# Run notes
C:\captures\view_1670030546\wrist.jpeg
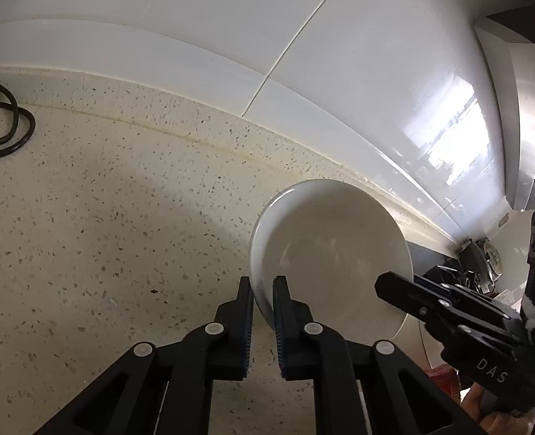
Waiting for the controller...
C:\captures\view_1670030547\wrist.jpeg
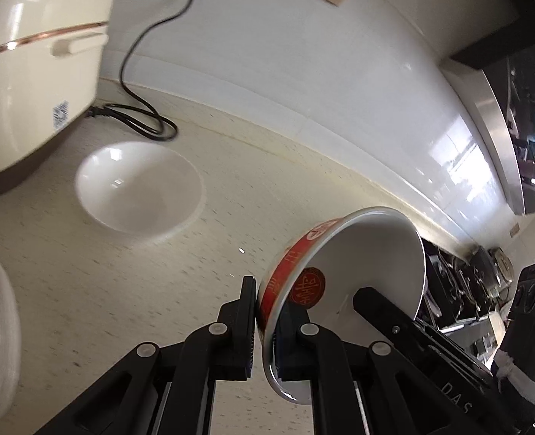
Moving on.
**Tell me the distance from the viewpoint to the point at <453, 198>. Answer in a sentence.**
I'd say 23.9 in.

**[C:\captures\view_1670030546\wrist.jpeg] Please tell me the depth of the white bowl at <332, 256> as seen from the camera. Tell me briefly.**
Somewhere near 6.6 in.

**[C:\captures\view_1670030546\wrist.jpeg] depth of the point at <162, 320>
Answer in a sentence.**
It's roughly 4.4 in from the lens.

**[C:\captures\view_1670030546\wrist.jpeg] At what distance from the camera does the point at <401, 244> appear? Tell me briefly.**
Roughly 5.7 in.

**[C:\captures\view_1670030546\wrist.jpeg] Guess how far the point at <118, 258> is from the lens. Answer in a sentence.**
It's about 4.6 in away.

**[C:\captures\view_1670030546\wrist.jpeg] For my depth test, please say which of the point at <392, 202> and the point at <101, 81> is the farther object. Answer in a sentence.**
It's the point at <392, 202>.

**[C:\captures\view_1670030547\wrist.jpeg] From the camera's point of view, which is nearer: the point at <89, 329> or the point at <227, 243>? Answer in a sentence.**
The point at <89, 329> is closer.

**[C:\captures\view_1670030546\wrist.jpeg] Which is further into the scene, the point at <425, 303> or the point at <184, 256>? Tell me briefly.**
The point at <184, 256>, I'd say.

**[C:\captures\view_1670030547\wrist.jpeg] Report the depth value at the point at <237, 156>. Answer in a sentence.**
The camera is 14.9 in from the point at <237, 156>.

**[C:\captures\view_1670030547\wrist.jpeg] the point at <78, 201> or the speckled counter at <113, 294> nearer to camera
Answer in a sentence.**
The speckled counter at <113, 294> is nearer the lens.

